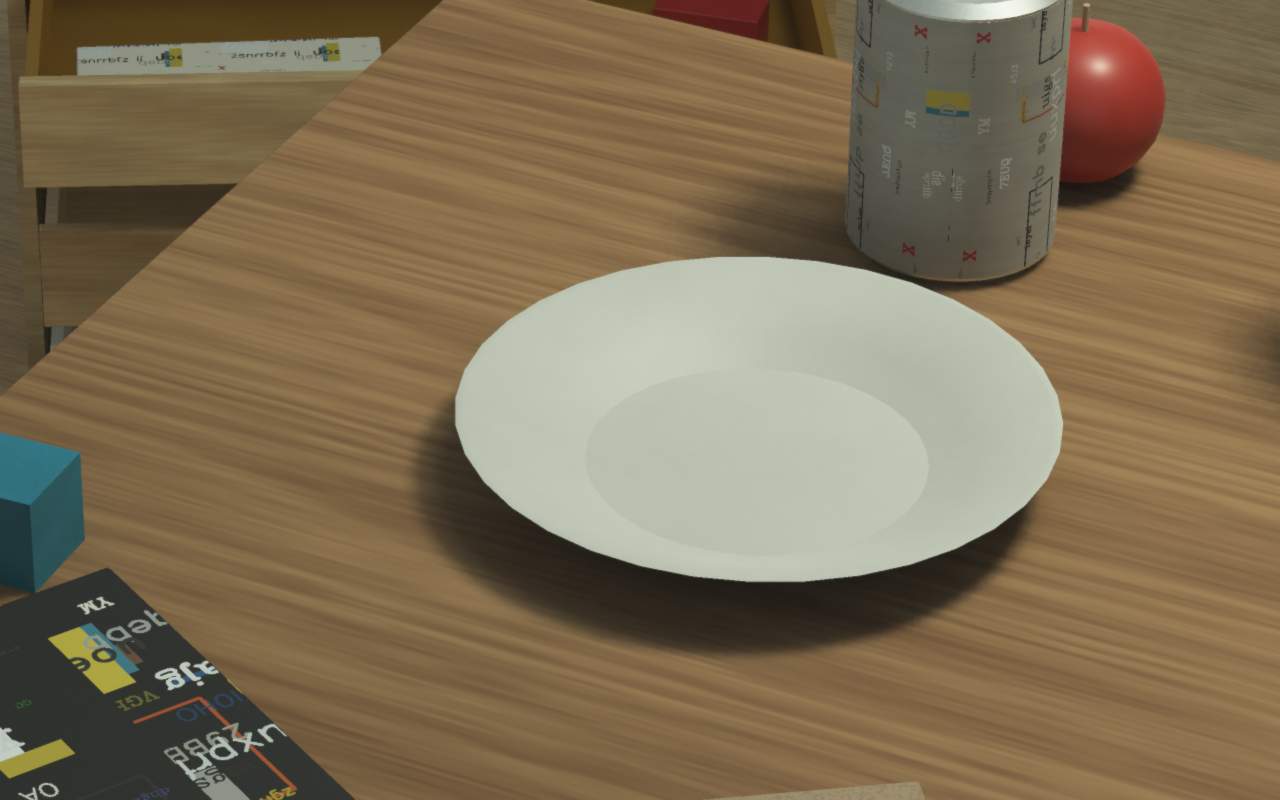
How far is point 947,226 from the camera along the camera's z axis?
64.06 inches

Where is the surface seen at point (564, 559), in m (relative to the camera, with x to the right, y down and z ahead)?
(-0.024, 0.051, 1.496)

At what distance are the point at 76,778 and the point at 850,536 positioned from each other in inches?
10.77

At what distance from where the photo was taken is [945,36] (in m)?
1.589

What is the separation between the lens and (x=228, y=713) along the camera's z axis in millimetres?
1399

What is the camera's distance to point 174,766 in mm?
1377

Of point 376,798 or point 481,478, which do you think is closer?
point 376,798

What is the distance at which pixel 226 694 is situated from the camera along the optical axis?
140.8cm

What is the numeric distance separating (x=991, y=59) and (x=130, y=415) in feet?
1.026

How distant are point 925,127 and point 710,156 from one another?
131 mm

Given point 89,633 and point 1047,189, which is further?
point 1047,189

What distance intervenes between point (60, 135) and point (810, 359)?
4.501ft

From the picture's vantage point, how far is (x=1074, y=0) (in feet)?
12.282

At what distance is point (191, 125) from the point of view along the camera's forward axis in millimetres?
2892

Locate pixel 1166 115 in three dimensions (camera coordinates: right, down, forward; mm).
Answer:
(400, -216, 3585)

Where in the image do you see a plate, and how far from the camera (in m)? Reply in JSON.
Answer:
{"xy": [758, 419], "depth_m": 1.560}

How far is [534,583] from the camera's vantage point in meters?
1.484

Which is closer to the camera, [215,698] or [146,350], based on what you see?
[215,698]
